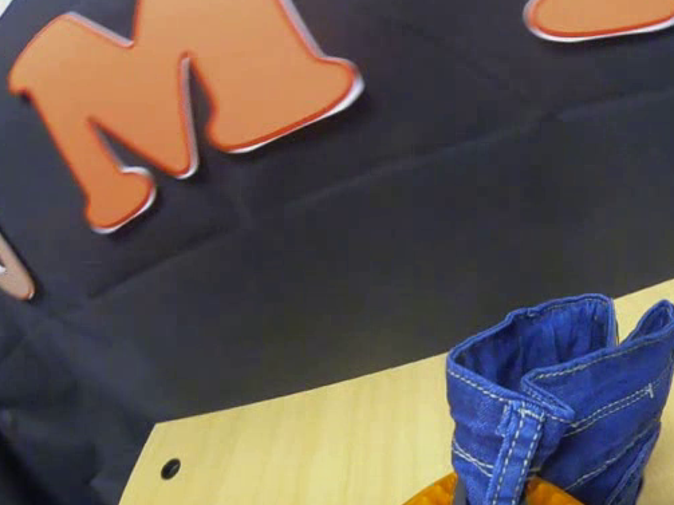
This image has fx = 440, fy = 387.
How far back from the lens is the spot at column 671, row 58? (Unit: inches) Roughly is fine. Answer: 10in
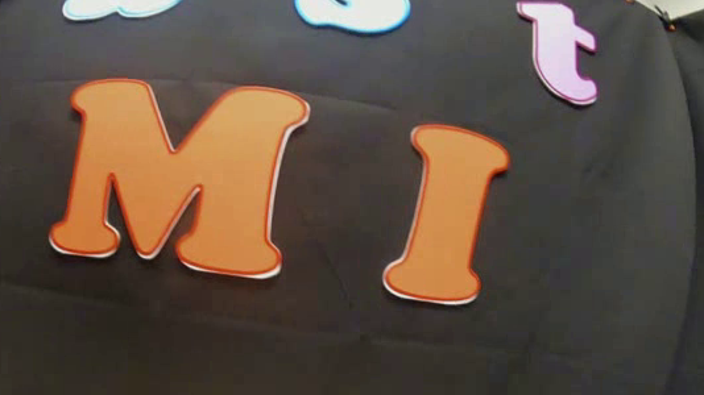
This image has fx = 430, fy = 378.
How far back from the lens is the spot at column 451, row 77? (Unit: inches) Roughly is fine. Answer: 26in
